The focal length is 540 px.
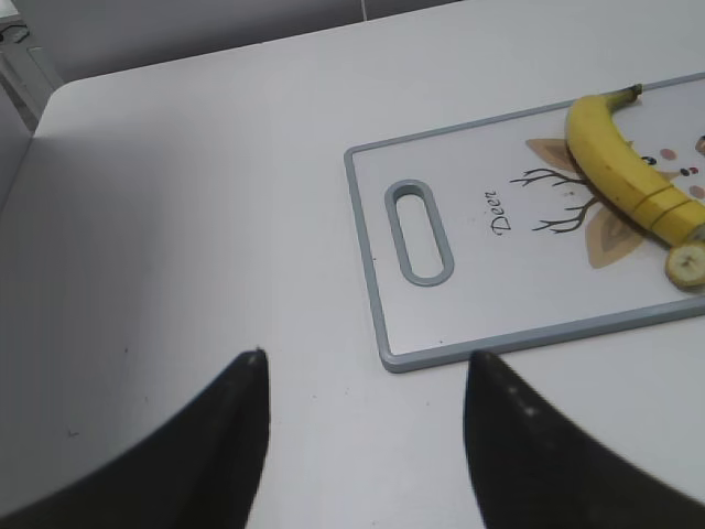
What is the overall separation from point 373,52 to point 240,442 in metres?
0.538

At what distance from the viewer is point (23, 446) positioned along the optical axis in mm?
362

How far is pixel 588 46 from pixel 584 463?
1.772ft

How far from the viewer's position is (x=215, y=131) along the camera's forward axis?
0.534 m

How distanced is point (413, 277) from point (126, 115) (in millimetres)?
372

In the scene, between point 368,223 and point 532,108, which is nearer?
point 368,223

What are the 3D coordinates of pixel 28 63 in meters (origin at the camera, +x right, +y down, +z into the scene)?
(-0.394, -0.222, 0.664)

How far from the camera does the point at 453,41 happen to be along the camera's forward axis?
0.566 m

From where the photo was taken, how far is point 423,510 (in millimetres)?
302

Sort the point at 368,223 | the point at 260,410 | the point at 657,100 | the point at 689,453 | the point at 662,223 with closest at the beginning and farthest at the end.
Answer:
the point at 260,410
the point at 689,453
the point at 662,223
the point at 368,223
the point at 657,100

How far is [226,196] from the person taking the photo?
476 millimetres

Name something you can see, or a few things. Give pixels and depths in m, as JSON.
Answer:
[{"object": "banana", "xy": [621, 166], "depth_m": 0.386}, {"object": "cutting board", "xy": [441, 320], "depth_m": 0.366}]

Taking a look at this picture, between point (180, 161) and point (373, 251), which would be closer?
point (373, 251)

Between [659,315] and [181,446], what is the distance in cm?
34.7

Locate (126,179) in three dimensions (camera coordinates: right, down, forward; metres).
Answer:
(-0.212, -0.063, 0.510)

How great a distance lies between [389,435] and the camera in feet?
1.081

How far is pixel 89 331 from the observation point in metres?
0.411

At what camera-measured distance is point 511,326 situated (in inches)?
14.03
